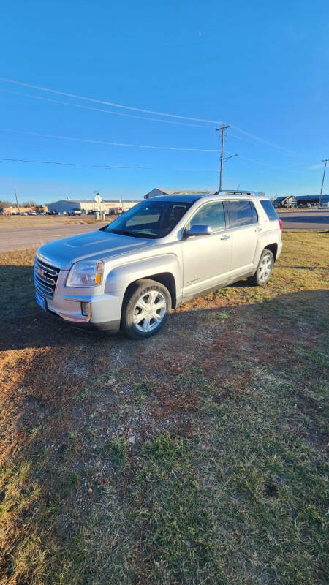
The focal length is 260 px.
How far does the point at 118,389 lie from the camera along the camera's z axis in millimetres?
2578

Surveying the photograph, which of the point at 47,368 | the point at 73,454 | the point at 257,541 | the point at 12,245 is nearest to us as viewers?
the point at 257,541

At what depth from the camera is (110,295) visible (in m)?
2.95

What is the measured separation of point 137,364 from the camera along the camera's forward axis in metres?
2.96

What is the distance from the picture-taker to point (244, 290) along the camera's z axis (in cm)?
542

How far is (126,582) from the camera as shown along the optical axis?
129 centimetres

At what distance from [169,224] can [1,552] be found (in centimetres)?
359

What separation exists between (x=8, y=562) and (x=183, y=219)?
142 inches

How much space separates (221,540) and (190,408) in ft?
3.17

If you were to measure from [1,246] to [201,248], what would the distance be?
11.1m

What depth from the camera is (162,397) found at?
8.09ft

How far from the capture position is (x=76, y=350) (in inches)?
127

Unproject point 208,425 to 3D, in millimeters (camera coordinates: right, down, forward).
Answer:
(365, 1102, 2150)

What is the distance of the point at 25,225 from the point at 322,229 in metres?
28.9

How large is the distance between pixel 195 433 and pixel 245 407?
547mm

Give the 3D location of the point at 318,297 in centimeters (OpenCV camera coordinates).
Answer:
(293, 10, 495)

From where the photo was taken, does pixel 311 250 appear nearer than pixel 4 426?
No

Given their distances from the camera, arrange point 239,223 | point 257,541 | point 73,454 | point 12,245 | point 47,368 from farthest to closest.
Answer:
point 12,245, point 239,223, point 47,368, point 73,454, point 257,541

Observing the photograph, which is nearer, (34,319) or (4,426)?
(4,426)

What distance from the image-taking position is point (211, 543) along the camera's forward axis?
141 cm

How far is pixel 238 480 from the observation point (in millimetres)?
1724

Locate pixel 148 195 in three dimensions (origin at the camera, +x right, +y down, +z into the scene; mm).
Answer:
(-3942, -24296, 65312)

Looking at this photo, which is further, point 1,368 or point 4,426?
point 1,368
